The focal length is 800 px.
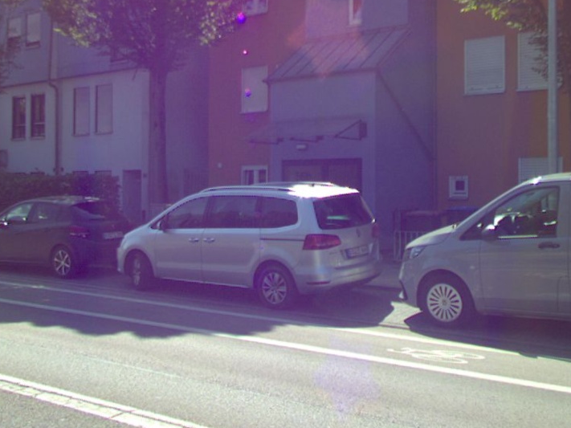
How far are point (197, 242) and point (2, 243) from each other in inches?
213

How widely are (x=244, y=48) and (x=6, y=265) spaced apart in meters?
9.76

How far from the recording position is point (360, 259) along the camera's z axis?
11280 millimetres

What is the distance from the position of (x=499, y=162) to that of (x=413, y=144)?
6.30ft

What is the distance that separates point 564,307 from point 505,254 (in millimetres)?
847

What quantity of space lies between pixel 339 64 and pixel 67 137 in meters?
11.9

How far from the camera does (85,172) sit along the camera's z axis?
84.0 ft

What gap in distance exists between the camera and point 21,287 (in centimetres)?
1396

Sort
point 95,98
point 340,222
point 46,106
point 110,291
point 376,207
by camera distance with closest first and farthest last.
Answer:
point 340,222
point 376,207
point 110,291
point 95,98
point 46,106

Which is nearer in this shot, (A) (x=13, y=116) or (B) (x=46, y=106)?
(A) (x=13, y=116)

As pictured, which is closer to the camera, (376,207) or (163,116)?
(376,207)

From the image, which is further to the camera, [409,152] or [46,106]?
[46,106]

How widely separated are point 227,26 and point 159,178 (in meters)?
6.04

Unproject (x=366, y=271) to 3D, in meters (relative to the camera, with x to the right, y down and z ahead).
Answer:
(1.12, 0.78, 11.34)

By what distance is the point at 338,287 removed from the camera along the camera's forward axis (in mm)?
10964

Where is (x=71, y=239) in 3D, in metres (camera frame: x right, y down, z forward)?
(-3.94, 0.46, 14.54)

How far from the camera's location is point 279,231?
1142cm

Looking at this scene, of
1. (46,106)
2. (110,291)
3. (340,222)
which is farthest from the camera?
(46,106)

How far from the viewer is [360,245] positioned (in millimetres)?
11382

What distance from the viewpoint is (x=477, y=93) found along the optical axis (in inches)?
723

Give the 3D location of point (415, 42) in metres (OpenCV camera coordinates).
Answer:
(2.93, -3.78, 18.11)

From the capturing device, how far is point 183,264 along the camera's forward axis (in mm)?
12607

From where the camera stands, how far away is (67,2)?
18.1m
